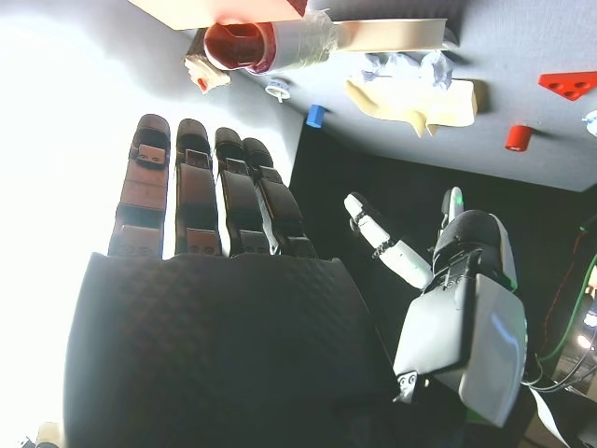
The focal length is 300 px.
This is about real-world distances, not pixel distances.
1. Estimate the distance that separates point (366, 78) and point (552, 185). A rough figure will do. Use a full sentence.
A straight line from point (366, 78) to point (552, 185) would be 0.63 m long.
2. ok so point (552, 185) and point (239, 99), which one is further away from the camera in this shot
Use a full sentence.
Between point (239, 99) and point (552, 185), the one that lies farther from the camera is point (552, 185).
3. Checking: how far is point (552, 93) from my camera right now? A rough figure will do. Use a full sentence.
The image puts point (552, 93) at a depth of 0.31 m.
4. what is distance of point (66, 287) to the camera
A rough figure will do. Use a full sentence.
Point (66, 287) has a depth from the camera of 0.37 m.
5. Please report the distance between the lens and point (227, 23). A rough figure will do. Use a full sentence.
The z-distance from the camera to point (227, 23) is 0.16 m.
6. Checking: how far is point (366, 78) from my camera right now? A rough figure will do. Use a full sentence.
The z-distance from the camera to point (366, 78) is 0.35 m.
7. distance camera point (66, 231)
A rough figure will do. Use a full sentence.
From the viewpoint of this photo, point (66, 231) is 0.36 m away.
